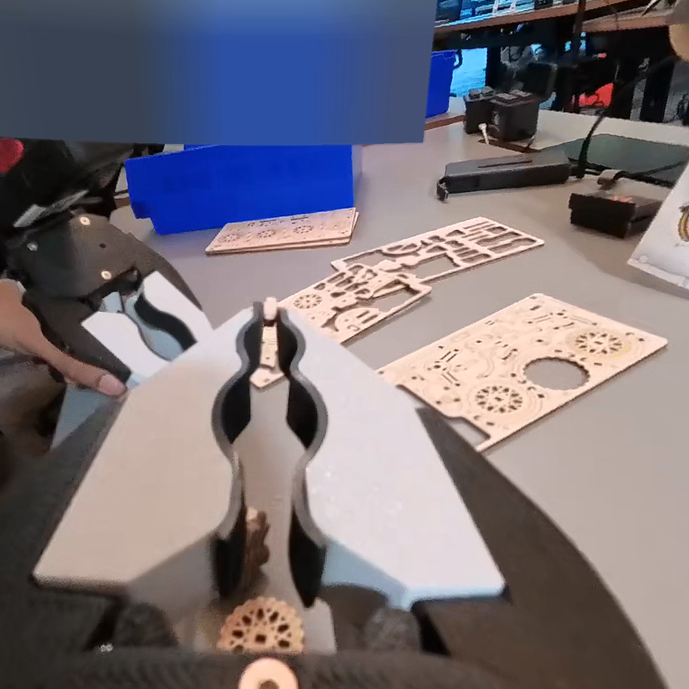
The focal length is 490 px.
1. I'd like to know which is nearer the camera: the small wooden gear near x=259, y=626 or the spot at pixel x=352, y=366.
The spot at pixel x=352, y=366 sits closer.
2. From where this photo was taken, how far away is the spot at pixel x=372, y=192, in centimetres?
About 65.6 cm.
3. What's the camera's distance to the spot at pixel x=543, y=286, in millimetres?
Roughly 397 mm from the viewpoint.
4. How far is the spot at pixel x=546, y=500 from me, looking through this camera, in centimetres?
The spot at pixel x=546, y=500 sits about 23.6 cm away.
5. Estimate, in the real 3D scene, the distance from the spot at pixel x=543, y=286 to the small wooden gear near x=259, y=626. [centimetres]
31.5 cm
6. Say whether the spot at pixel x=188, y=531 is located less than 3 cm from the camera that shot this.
no
